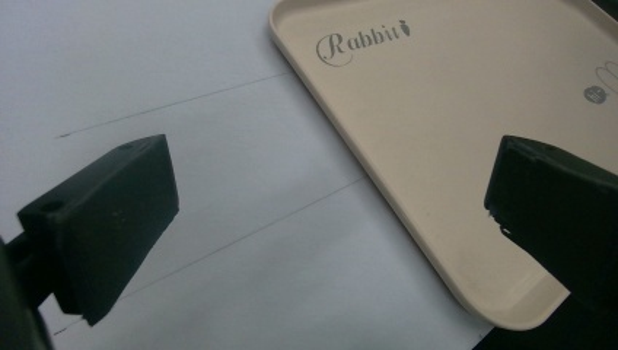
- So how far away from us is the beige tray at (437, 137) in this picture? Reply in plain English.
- Close to 22.2 cm.
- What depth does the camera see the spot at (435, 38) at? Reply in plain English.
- Close to 26.8 cm.
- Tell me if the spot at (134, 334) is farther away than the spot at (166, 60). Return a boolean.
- false
